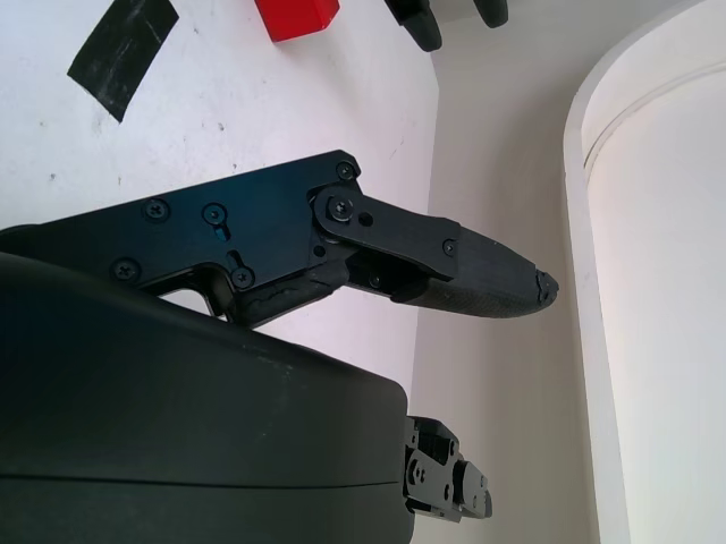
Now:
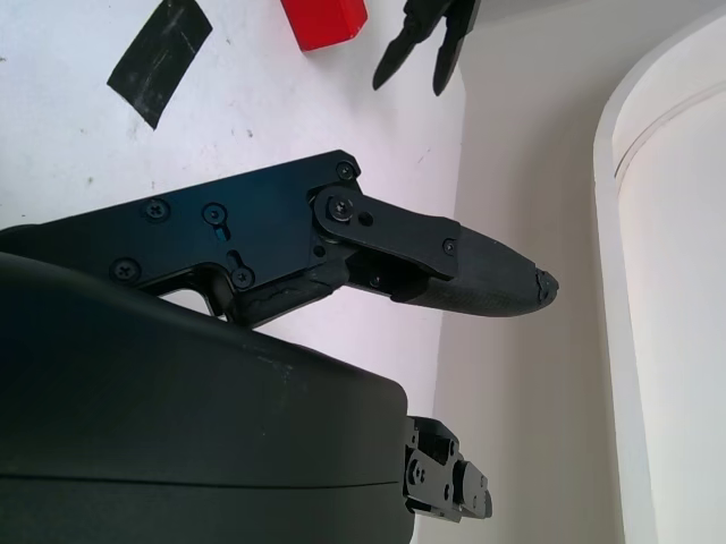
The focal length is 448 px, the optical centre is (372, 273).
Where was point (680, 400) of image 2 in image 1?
[648, 383]
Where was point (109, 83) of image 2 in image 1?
[70, 73]
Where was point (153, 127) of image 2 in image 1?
[119, 120]
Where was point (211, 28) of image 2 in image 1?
[177, 17]
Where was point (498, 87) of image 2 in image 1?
[470, 79]
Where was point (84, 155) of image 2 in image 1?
[45, 150]
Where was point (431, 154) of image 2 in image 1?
[405, 146]
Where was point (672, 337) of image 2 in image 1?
[640, 322]
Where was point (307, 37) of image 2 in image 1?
[278, 28]
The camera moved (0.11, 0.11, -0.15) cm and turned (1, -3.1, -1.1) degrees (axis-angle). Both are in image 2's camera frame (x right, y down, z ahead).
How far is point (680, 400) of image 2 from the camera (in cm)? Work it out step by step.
Match in image 1: (648, 383)
Lens distortion: small
With the camera's turn undone = (648, 383) rotated by (-1, 3.1, 1.1) degrees = (682, 401)
Disparity in x = 682 − 680 = 2 px, too small to triangulate
Estimated depth ≈ 53.1 cm
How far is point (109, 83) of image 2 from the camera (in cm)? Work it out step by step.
Match in image 1: (70, 73)
Lens distortion: small
With the camera's turn undone = (70, 73) rotated by (-1, 3.1, 1.1) degrees = (110, 84)
Disparity in x = 110 − 109 = 1 px, too small to triangulate
Estimated depth ≈ 19.9 cm
